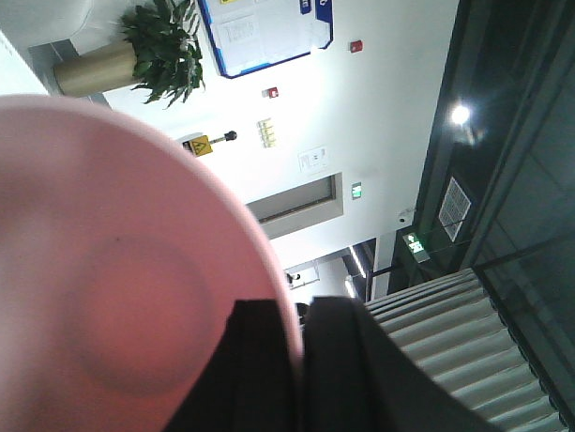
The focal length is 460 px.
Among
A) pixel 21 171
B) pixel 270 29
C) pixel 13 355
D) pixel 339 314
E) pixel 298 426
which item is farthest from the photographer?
pixel 270 29

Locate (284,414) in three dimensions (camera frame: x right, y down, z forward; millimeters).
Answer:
(0, 33, 78)

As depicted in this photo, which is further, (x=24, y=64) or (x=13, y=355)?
(x=24, y=64)

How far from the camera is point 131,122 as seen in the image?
106 millimetres

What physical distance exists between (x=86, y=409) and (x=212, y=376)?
9.2cm

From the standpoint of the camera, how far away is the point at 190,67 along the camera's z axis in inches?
96.85

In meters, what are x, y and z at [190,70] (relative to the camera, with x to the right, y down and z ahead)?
(-0.518, -0.777, 2.470)

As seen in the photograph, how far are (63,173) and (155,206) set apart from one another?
0.088ft

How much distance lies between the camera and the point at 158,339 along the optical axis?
0.517ft

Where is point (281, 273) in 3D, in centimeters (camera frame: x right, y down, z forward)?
(-0.1, 1.2, 9.9)

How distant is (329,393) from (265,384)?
0.47 inches

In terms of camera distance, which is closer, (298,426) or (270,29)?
(298,426)

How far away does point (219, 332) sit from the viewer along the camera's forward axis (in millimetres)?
151

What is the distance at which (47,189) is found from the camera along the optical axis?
13.6cm

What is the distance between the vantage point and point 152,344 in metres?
0.158

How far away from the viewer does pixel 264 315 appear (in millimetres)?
101

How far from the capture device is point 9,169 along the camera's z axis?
12.4 cm

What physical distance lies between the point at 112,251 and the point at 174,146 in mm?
68

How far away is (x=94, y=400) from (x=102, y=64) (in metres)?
2.443

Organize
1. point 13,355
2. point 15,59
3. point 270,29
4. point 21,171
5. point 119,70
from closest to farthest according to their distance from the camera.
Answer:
point 21,171 < point 13,355 < point 15,59 < point 119,70 < point 270,29

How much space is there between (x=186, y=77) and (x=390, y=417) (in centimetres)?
256.1

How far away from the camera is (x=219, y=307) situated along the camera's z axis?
14.9cm

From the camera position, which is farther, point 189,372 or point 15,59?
point 15,59
